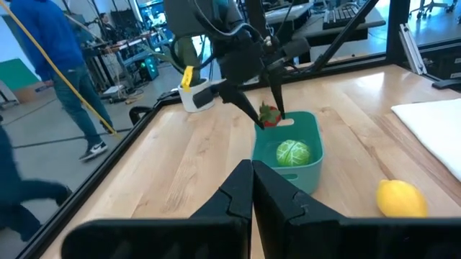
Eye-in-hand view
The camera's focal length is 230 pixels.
The green ball sits 34 cm from the camera.
A grasp on the strawberry requires a jaw opening of about 3 cm.
In this image, the depth of the strawberry is roughly 35 cm.
